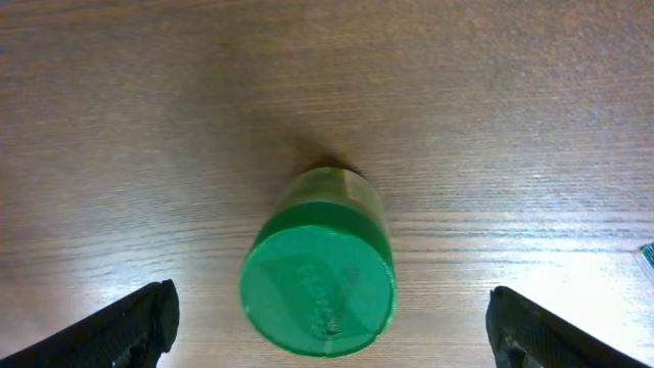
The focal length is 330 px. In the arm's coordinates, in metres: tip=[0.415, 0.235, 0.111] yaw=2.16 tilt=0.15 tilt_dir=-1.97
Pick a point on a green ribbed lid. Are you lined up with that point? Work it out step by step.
Green ribbed lid: pixel (317, 276)
Where the gripper would land: (331, 245)
Gap right in the image ≈ -0.006 m
Gap up in the image ≈ -0.013 m
Image right, in the arm's axes = (cos(yaw), sin(yaw)) = (cos(2.16), sin(2.16)) = (-0.556, 0.831)
Image up, in the arm's axes = (-sin(yaw), cos(yaw)) = (-0.831, -0.556)
Move = gap right × image right + gap up × image up = -0.006 × (-0.556, 0.831) + (-0.013) × (-0.831, -0.556) = (0.014, 0.002) m
New position = tip + move = (0.415, 0.235) + (0.014, 0.002) = (0.429, 0.237) m
Length of the move = √(0.014² + 0.002²) = 0.014 m
Lined up (within 0.02 m)? 0.014 < 0.02, so yes
